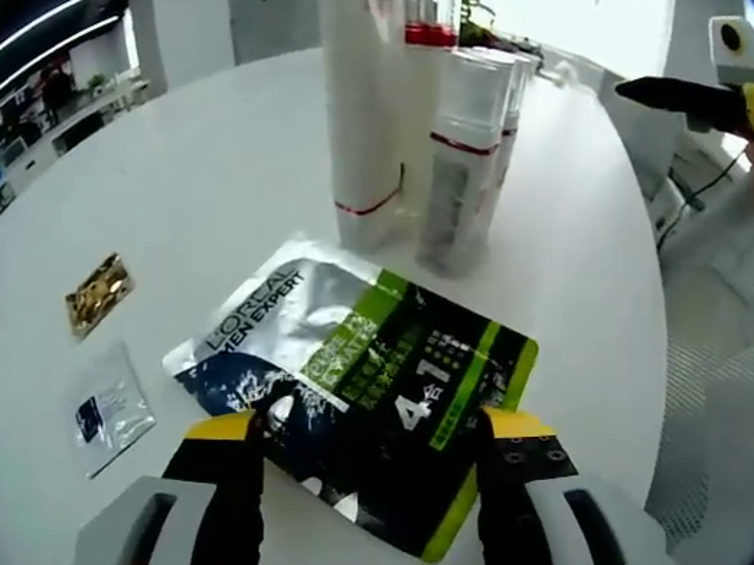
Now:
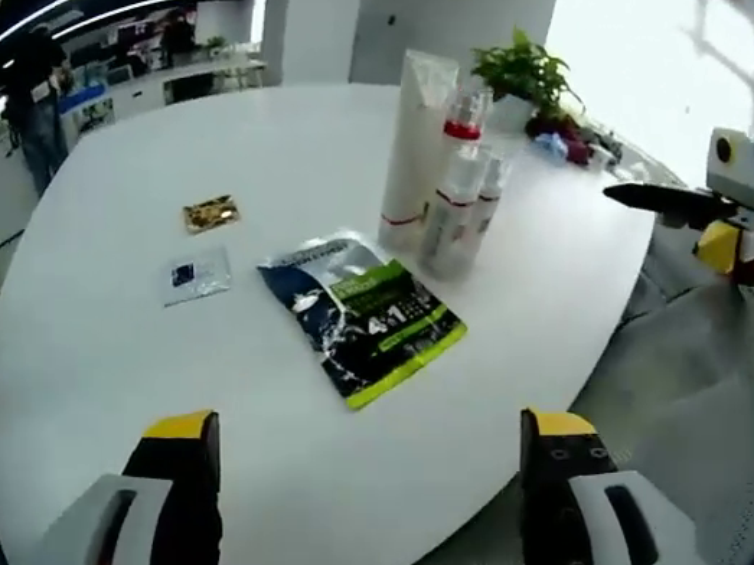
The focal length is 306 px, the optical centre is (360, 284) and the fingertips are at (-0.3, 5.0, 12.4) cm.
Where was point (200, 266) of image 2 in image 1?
[103, 395]
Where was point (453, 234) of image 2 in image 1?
[475, 204]
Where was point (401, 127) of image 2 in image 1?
[341, 43]
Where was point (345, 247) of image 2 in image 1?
[298, 278]
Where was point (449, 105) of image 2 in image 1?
out of view
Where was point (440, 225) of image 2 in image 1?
[454, 195]
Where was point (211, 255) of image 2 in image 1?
[112, 367]
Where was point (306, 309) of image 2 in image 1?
[279, 427]
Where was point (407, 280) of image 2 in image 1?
[418, 299]
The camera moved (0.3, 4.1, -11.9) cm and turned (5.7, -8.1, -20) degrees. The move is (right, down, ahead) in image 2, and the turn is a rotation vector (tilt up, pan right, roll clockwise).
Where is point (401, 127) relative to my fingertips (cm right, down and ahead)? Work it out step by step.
Same point in image 1: (341, 43)
Lens distortion: significant, but it mostly cancels in the depth
Corrected for the turn = (341, 43) rotated by (-5.7, 8.1, 20) degrees = (458, 99)
Shift in x = 458 - 401 = 57 px
Pixels from centre = 458 - 360 = 98 px
Depth = (focal length × move right - pixels from centre × move ahead) / shift = (306 × 0.3 - 98 × (-11.9)) / 57 = (91.8 - (-1166.2)) / 57 = 1258 / 57 = 22.1 cm
Right of the camera ≈ 3.3 cm
Down from the camera ≈ -12.6 cm
From the fingertips = (right, down, depth) - fingertips = (3.3, -12.6, 22.1) - (-0.3, 5.0, 12.4) = (3.6, -17.6, 9.7) cm
Would the fingertips close on that exact spot? no
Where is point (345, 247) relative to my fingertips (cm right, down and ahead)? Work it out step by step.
Same point in image 1: (298, 278)
Lens distortion: small
Corrected for the turn = (298, 278) rotated by (-5.7, 8.1, 20) degrees = (342, 295)
Shift in y = 295 - 247 = 48 px
Pixels from centre = 295 - 284 = 11 px
Depth = (focal length × move down - pixels from centre × move ahead) / shift = (306 × 4.1 - 11 × (-11.9)) / 48 = (1254.6 - (-130.9)) / 48 = 1385.5 / 48 = 28.9 cm
Right of the camera = (x - centre x) × depth / focal length = (345 - 360) × 28.9 / 306 = -1.4 cm
Down from the camera = (y - centre y) × depth / focal length = (247 - 284) × 28.9 / 306 = -3.5 cm
From the fingertips = (right, down, depth) - fingertips = (-1.4, -3.5, 28.9) - (-0.3, 5.0, 12.4) = (-1.1, -8.5, 16.5) cm
Would the fingertips close on that exact spot? no
